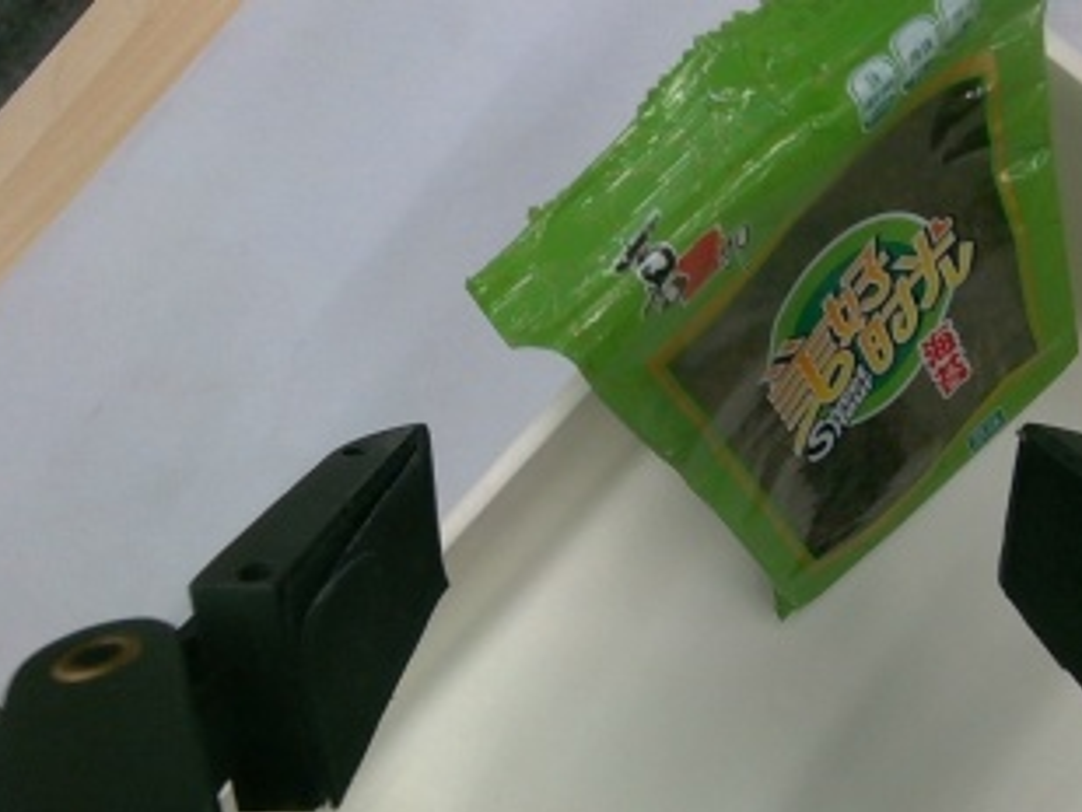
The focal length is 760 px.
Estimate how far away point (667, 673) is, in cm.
23.2
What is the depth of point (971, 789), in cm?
22.1
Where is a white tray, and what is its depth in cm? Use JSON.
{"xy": [621, 708], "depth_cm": 23.3}
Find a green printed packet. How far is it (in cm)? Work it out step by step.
Position in the image: (786, 271)
Endpoints: (648, 439), (1042, 40)
Size in pixels = sqrt((1042 - 648)**2 + (439 - 40)**2) = 561 px
Real size ~ 10.6 cm
Depth = focal length * real size / size in pixels = 760 * 10.6 / 561 = 14.4 cm
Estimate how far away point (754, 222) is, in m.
0.132
